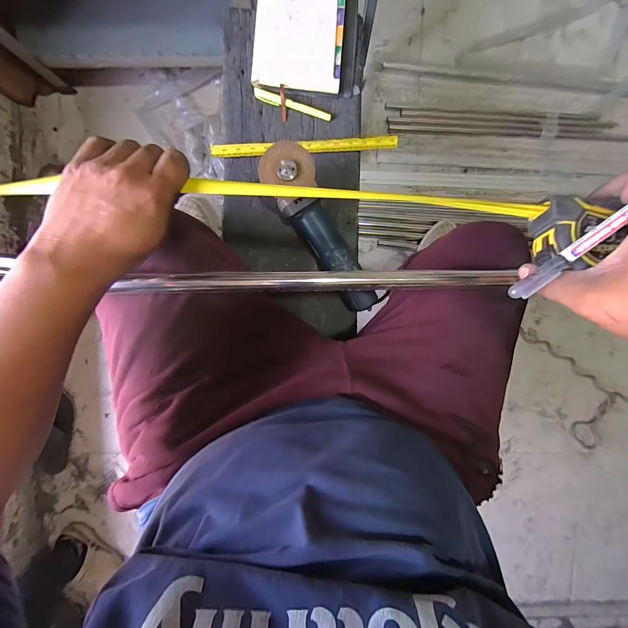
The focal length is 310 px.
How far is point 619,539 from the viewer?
3.185ft

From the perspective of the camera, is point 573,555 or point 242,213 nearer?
point 242,213

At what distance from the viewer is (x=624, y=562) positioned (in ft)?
3.184

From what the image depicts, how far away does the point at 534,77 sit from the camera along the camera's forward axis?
920mm

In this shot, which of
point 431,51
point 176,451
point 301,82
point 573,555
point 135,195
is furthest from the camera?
point 573,555

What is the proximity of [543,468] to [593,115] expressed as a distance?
3.679 feet

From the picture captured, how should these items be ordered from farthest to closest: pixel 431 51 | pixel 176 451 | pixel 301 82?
1. pixel 431 51
2. pixel 301 82
3. pixel 176 451

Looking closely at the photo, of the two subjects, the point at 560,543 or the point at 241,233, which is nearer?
the point at 241,233

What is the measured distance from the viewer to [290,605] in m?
0.205

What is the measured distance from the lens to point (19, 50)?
71.3 cm

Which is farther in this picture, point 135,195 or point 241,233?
point 241,233

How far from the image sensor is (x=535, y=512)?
3.392 feet

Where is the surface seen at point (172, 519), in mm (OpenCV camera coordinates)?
(-129, 186, 280)

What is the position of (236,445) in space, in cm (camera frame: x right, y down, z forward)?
(-8.0, 13.6, 31.9)

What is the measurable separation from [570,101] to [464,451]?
114.2 cm

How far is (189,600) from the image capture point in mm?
201

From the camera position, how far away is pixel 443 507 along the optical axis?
293mm

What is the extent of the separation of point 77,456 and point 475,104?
1672 mm

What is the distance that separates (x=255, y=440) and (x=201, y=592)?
0.125 m

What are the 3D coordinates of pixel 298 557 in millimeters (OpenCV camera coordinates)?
(-11, 182, 230)

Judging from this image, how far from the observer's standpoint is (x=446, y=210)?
0.895m

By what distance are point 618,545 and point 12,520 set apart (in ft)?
6.101

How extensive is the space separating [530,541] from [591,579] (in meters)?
0.215
